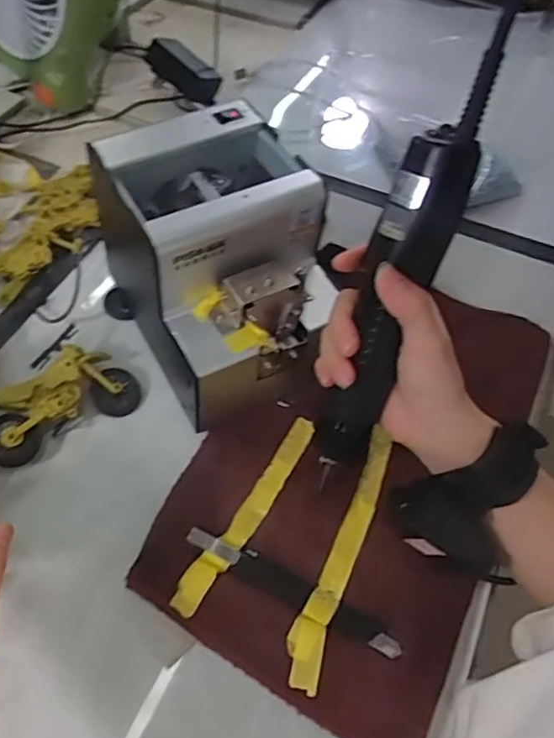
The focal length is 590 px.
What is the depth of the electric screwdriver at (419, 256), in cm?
34.5
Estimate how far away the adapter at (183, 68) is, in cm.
69.4
